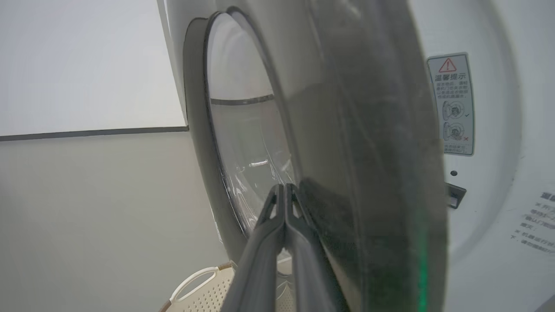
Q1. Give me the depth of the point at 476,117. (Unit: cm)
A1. I'd estimate 12.7 cm.

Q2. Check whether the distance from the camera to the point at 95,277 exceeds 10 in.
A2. yes

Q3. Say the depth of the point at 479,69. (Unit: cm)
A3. The point at 479,69 sits about 11.5 cm away.

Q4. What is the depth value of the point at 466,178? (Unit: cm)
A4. Looks like 14.3 cm.

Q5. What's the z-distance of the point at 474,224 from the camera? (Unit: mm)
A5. Looks like 145 mm.

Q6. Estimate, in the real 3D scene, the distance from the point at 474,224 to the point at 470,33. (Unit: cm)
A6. About 12.6 cm.

